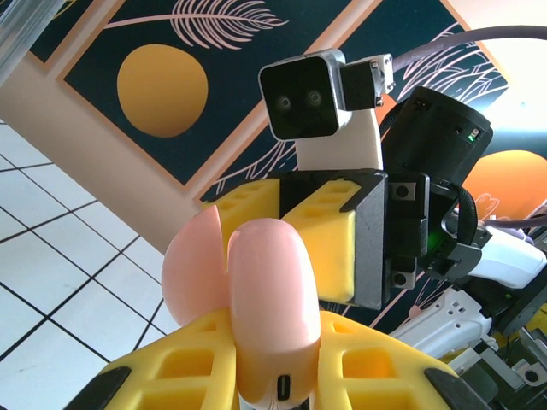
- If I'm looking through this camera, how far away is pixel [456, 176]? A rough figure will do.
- Close to 233 millimetres.
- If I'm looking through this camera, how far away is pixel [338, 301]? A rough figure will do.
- Close to 124 millimetres.
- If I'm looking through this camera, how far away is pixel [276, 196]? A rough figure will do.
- Close to 175 millimetres.
